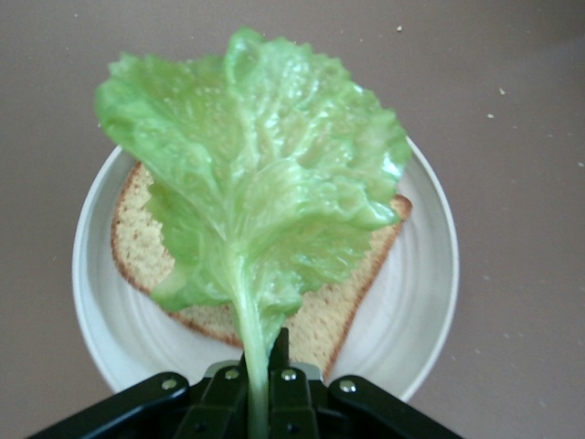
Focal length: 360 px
**From the camera, how far is the plate near (x=424, y=303) in m? Round it. Just the number.**
0.19

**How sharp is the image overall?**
The image is somewhat soft and slightly blurry.

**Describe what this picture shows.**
A black gripper holds a green lettuce leaf above a slice of bread on a white plate, which sits on a brownish-grey surface.

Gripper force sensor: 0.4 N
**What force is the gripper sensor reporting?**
The gripper force sensor reads 0.4 N.

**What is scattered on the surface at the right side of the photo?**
small pale specks

**Distance of the plate near (x=424, y=303) relative to the leaf near (x=256, y=165) in m? Round it. Just the number.**
0.12

